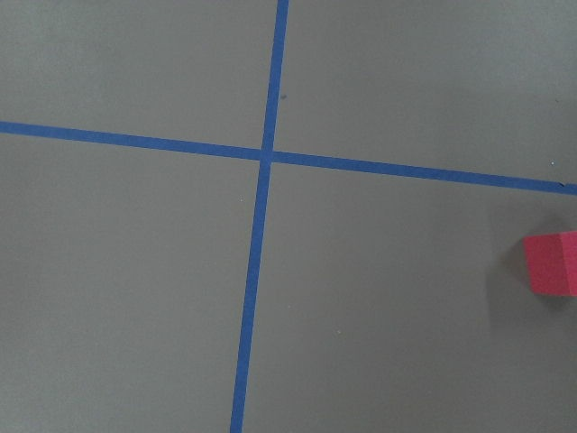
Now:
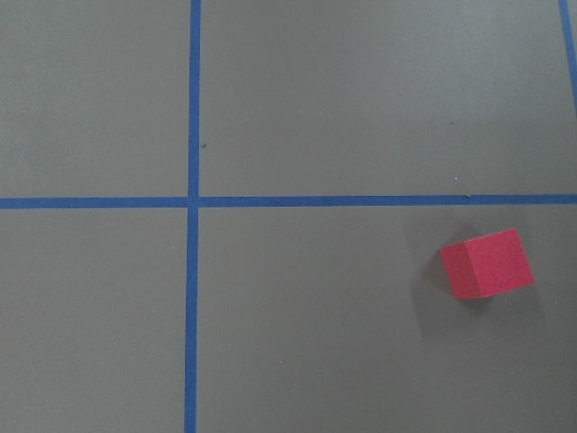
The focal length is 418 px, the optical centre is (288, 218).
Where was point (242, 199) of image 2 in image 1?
[317, 159]
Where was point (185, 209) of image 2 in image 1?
[257, 162]
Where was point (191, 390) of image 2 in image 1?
[245, 346]
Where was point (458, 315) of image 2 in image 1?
[533, 310]
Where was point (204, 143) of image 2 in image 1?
[284, 94]
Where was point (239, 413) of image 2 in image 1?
[291, 377]
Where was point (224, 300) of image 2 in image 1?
[287, 262]
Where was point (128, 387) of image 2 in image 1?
[183, 335]
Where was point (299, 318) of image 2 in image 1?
[363, 291]
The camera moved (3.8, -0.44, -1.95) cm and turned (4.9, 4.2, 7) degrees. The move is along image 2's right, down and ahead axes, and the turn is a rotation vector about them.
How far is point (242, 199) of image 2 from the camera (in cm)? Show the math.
Match in image 1: (317, 159)
Lens distortion: small
Corrected for the turn = (317, 159) rotated by (-4.9, -4.2, -7) degrees = (281, 194)
Shift in x = 281 - 242 = 39 px
Pixels from centre = 281 - 288 = -7 px
Depth = (focal length * move right - pixels from centre * move ahead) / shift = (418 * 3.8 - (-7) * (-1.95)) / 39 = (1588.4 - 13.65) / 39 = 1574.75 / 39 = 40.4 cm
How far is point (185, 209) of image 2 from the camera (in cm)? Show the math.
Match in image 1: (257, 162)
Lens distortion: small
Corrected for the turn = (257, 162) rotated by (-4.9, -4.2, -7) degrees = (222, 204)
Shift in x = 222 - 185 = 37 px
Pixels from centre = 222 - 288 = -66 px
Depth = (focal length * move right - pixels from centre * move ahead) / shift = (418 * 3.8 - (-66) * (-1.95)) / 37 = (1588.4 - 128.7) / 37 = 1459.7 / 37 = 39.5 cm
